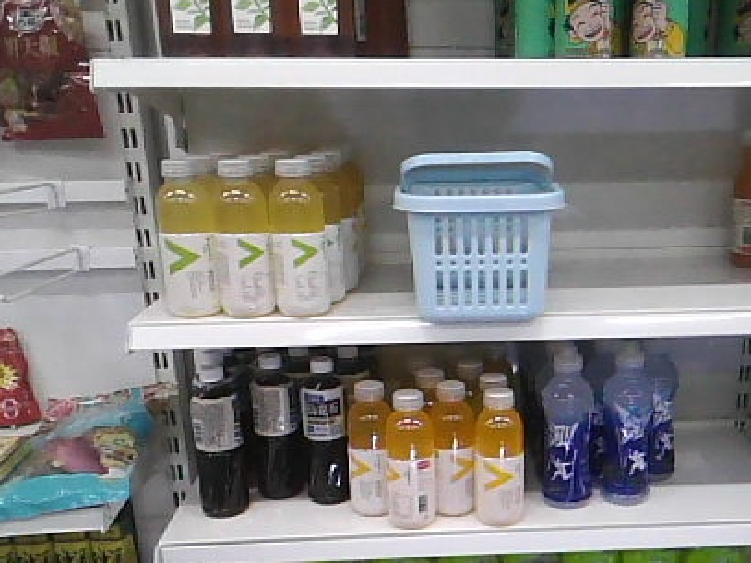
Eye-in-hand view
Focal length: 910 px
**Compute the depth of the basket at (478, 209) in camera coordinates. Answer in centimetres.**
102.8

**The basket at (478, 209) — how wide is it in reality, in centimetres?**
14.5

